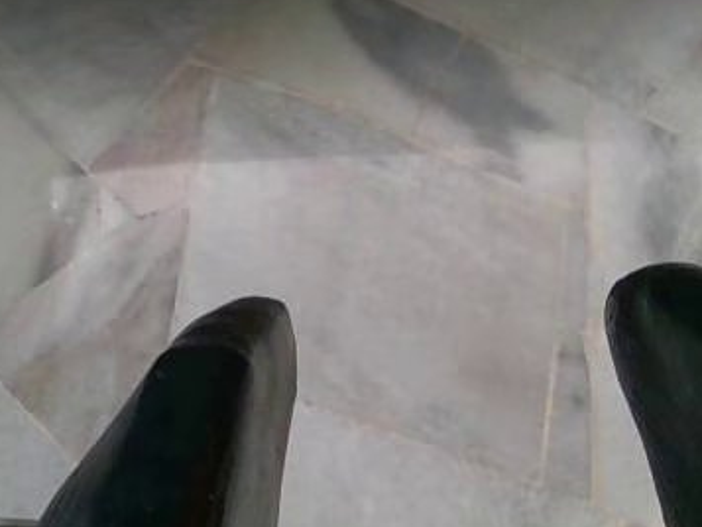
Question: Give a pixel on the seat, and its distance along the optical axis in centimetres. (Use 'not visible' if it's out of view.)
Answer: not visible

Question: From the spot at pixel <651, 213>, how far is the spot at pixel <268, 177>? Answer in centimetres. Number only.
Answer: 33.6

Question: How far away does the spot at pixel <687, 236> sit from the point where this was shot? Answer in centimetres. Number only.
Answer: 70.3

Question: Let me check the distance from the marble floor seen at <354, 268> to the spot at pixel <518, 433>. Answer in centimetres. Number only. (Use 'not visible' if it's out of view.)
Answer: 19.4

